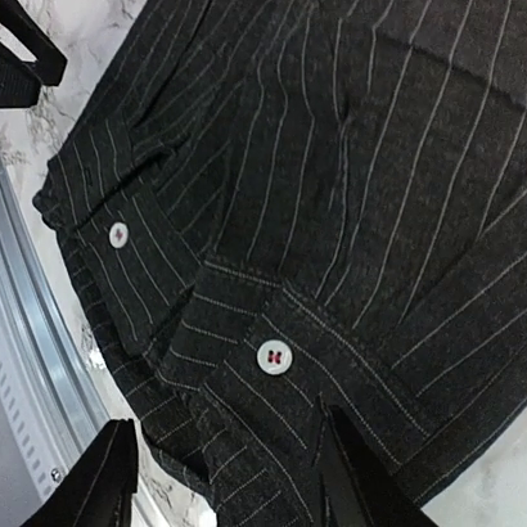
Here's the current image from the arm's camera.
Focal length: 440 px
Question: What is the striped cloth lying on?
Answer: The striped cloth is lying on a white marbled surface.

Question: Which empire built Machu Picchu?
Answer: The Inca Empire

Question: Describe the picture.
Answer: A dark pinstriped garment with white buttons lies crumpled on a marbled surface, with black gripper parts at the edges of the view.

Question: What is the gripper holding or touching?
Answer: Possibly touching the dark cloth; no clear grasp

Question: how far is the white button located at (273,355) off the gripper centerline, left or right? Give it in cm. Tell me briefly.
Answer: Probably 2.0 cm right.

